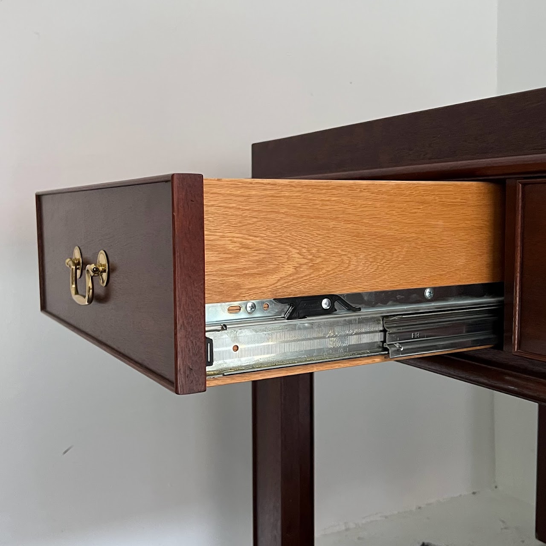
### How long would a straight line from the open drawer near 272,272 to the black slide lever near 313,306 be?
around 5.6 cm

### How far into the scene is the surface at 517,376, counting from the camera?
around 105.8 cm

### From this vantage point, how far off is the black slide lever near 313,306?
around 93.5 cm

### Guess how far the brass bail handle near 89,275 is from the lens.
around 103.0 cm

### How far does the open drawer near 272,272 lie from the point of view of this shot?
around 90.3 cm

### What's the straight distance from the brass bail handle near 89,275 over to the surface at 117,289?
around 6.6 cm

